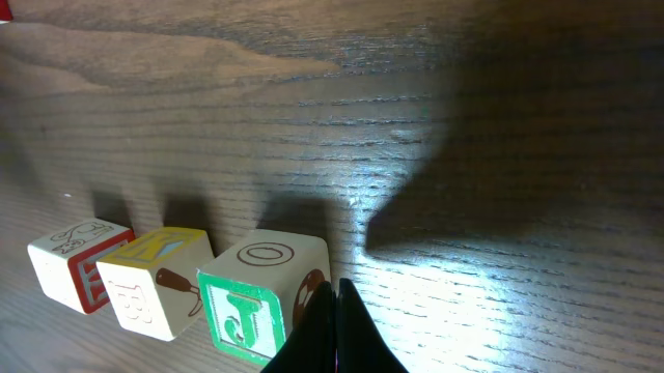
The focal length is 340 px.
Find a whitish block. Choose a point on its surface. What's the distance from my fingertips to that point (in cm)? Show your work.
Where the fingertips would meet: pixel (328, 308), depth ≈ 9.5 cm
Whitish block: pixel (259, 281), depth ≈ 9.0 cm
Forward = object depth - fingertip depth = 9.0 - 9.5 = -0.5 cm
Right of the fingertips ≈ -1.8 cm
Down from the fingertips ≈ -0.9 cm
Total distance = sqrt(forward^2 + right^2 + down^2) = sqrt((-0.5)^2 + (-1.8)^2 + (-0.9)^2) = 2.1 cm
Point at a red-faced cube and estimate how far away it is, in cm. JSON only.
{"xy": [65, 253], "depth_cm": 13.9}
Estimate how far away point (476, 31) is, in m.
0.074
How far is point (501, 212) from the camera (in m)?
0.085
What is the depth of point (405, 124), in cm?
8.8
